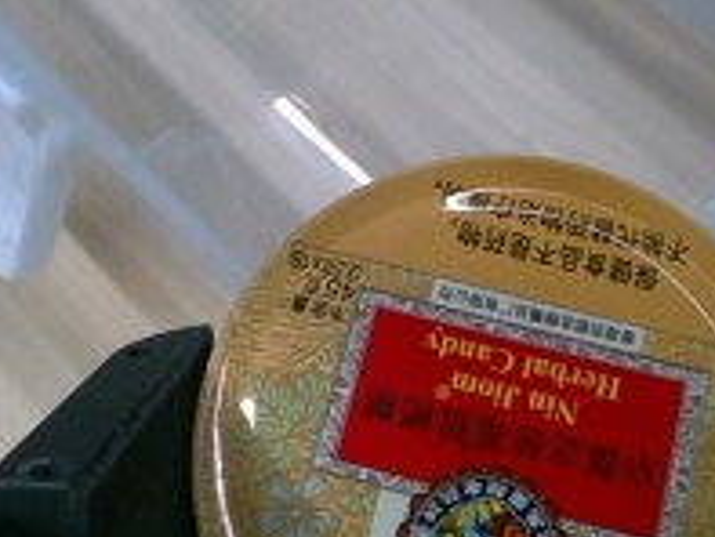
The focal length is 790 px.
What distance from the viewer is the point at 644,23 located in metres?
0.305

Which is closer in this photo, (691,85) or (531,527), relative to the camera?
(531,527)

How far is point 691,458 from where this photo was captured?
72mm

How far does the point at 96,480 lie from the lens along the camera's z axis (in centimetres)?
6.4

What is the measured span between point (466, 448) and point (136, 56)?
26.8 centimetres

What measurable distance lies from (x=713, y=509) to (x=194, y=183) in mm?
236

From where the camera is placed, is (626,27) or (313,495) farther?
(626,27)

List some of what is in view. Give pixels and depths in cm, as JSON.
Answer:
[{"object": "round herbal candy tin", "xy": [502, 462], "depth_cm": 7.3}]

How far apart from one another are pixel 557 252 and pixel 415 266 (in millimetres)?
14

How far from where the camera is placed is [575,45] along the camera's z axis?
0.990 ft

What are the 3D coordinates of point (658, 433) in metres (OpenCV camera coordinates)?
(0.029, 0.016, 0.072)

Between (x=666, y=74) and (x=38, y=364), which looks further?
(x=666, y=74)

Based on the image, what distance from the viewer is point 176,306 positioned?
0.866ft

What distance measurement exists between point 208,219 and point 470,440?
21.3cm

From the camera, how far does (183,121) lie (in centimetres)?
29.3

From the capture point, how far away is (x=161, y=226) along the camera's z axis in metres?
0.276

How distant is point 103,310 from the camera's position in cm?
26.4

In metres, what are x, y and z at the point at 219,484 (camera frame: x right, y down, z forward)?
(-0.013, 0.020, 0.075)
